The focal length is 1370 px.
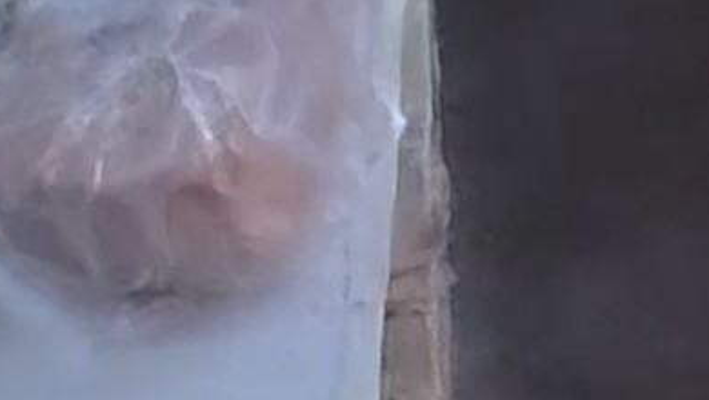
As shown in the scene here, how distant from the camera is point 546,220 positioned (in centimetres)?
150.2

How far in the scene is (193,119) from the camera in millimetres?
408

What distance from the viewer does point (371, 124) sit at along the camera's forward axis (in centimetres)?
45.6

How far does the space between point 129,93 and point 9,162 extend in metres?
0.040

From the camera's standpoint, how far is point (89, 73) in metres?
0.434

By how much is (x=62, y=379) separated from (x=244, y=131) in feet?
0.334

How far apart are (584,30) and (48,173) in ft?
3.754

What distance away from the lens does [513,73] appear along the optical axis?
1482mm

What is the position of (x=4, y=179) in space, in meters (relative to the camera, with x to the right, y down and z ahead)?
(-0.103, -0.006, 0.417)

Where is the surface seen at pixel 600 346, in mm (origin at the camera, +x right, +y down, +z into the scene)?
(266, 159, 1474)

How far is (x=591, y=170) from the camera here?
1.514m

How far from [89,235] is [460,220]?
1070 millimetres

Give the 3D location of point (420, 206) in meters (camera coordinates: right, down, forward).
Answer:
(0.022, 0.002, 0.457)

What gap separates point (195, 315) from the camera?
435mm

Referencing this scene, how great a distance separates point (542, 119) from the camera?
1.496 m

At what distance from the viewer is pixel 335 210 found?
16.41 inches

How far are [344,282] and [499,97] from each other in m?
1.067

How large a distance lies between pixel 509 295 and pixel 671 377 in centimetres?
19.4
